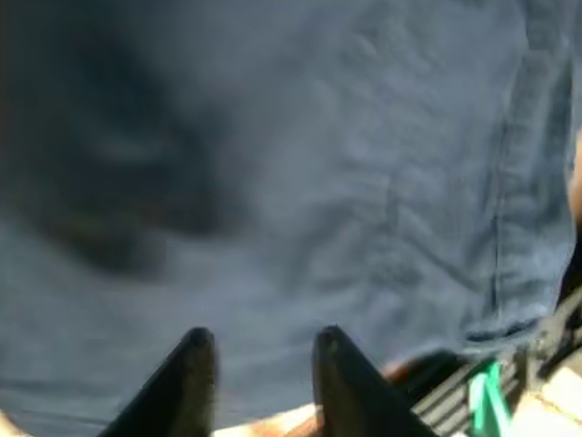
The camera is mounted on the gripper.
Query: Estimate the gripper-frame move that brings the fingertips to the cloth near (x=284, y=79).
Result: right 0.7 cm, then up 2.8 cm, then forward 9.7 cm
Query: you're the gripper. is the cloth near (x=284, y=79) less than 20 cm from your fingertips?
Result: yes
